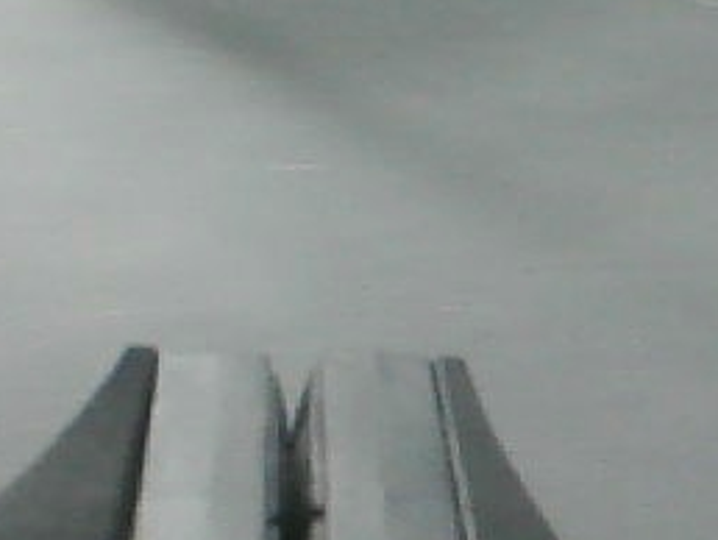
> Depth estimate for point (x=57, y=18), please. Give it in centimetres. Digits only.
65.6
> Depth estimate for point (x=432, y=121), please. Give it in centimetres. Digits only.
56.3
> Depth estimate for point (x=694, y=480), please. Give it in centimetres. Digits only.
35.3
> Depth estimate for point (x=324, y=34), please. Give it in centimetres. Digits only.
66.6
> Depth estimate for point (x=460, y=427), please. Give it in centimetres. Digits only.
10.0
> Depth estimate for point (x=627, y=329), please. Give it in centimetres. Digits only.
42.0
